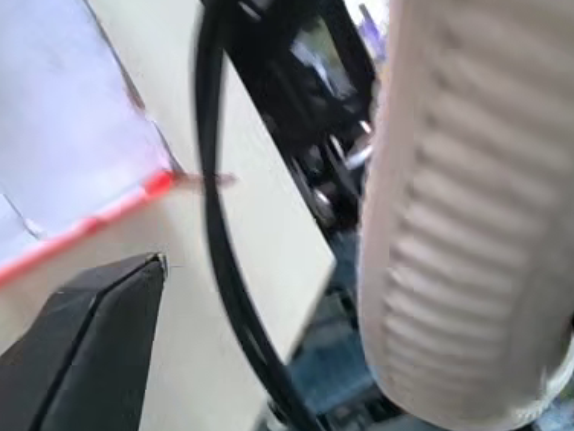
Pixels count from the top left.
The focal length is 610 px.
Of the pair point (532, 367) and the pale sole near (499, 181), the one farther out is point (532, 367).
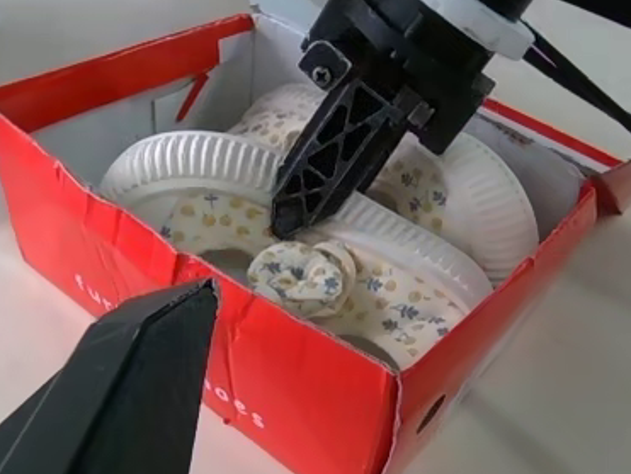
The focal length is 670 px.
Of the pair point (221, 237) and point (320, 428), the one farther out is point (221, 237).
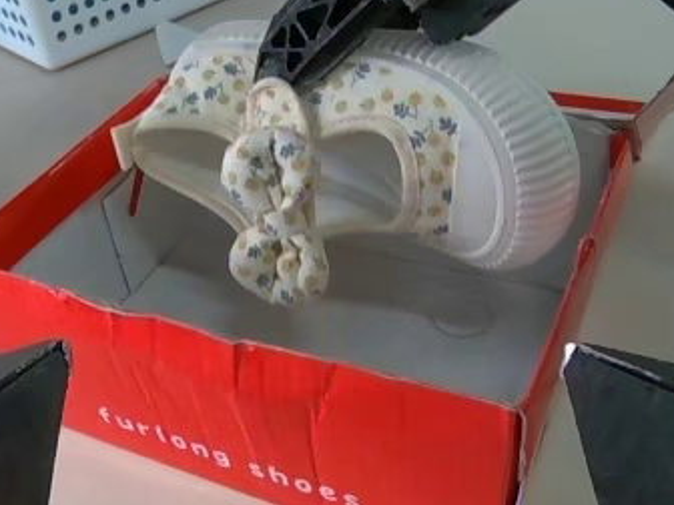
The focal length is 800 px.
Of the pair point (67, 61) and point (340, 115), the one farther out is point (67, 61).
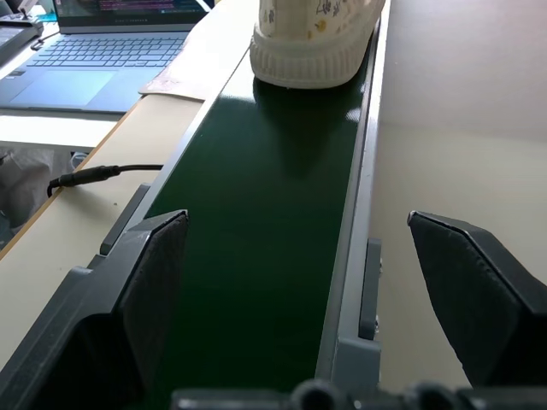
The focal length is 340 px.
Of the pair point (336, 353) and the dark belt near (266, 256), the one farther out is the dark belt near (266, 256).
